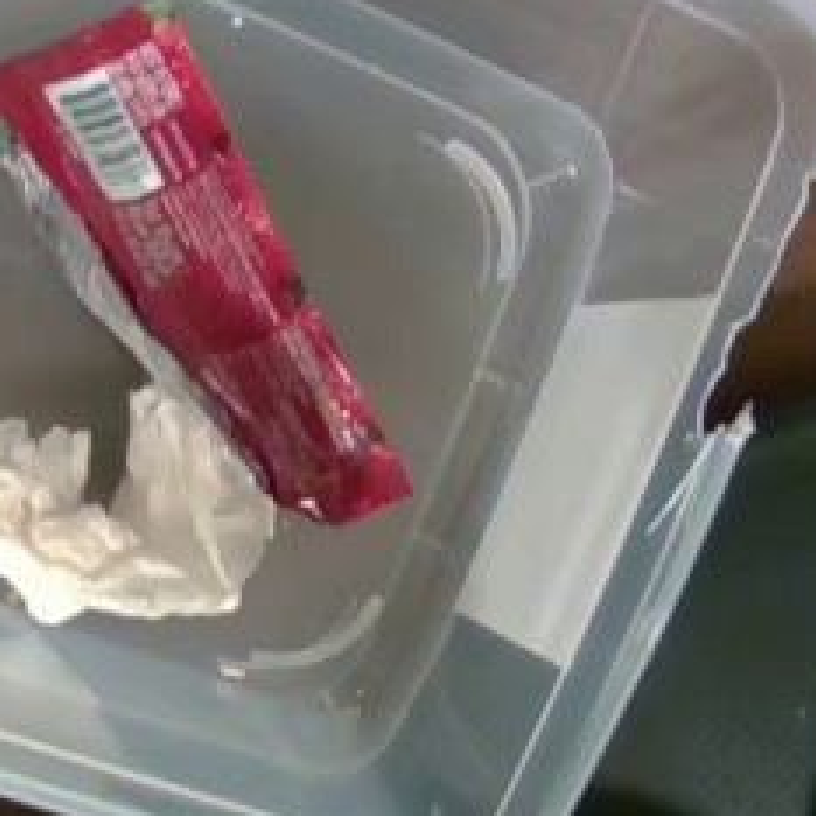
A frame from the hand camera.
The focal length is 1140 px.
1. Report the point-to-point distance between the white tissue seen at (155,558) and the red wrapper seen at (99,113). Answer in mm.
Best guess: 107 mm.
2. Measured side to side, is the red wrapper larger than 91 mm?
No.
3. How long is the red wrapper, measured along its longest visible side, in mm?
It's 127 mm long.
